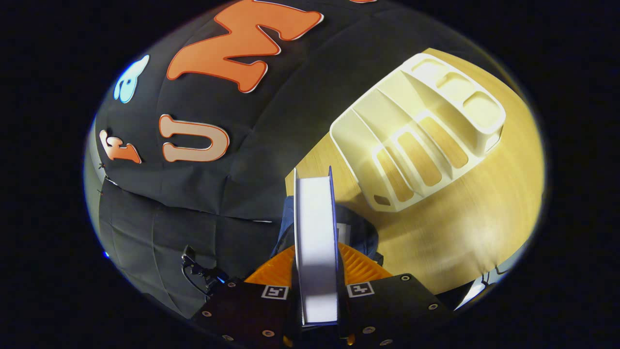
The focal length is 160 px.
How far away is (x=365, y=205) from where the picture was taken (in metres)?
0.44

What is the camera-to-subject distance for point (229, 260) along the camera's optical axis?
67.5cm

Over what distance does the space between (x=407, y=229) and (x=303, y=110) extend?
0.52 meters

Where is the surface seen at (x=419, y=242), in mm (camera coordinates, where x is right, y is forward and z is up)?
(256, 272, -169)

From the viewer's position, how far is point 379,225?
377 millimetres

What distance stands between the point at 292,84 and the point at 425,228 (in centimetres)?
56.4

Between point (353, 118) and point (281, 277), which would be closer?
point (281, 277)

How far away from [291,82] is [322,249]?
472 millimetres

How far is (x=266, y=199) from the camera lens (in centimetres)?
89.6

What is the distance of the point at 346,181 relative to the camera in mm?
526

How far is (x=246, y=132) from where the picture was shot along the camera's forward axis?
505mm

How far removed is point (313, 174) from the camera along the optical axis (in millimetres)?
683

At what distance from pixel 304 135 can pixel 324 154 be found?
12.6cm

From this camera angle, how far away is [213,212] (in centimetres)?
75.6

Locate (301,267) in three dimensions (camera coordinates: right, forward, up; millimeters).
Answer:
(-7, 93, -70)

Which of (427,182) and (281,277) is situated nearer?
(281,277)

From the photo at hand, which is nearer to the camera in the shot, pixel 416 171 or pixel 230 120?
pixel 416 171
